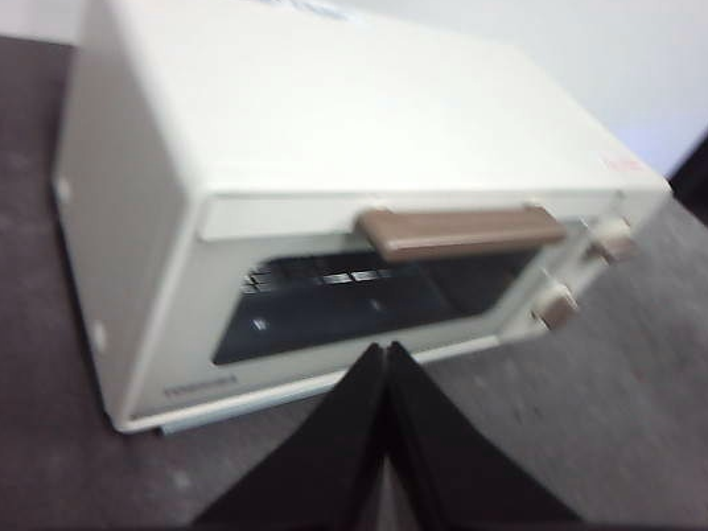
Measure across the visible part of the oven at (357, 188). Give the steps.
Real size ≈ 28.1 cm
Edges: (311, 394), (395, 20)
Apparent size = sqrt((395 - 311)^2 + (394 - 20)^2) = 383 px
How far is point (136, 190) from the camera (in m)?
0.283
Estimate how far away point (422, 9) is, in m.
0.801
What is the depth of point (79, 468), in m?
0.328
